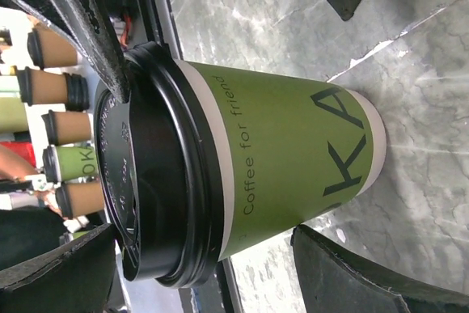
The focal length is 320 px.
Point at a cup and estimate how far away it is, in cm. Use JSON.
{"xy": [218, 157], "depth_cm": 9.2}
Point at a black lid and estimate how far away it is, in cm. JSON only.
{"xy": [33, 38], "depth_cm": 67.4}
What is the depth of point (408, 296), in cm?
6.7
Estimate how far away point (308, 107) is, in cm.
12.0
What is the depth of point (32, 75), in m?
0.681
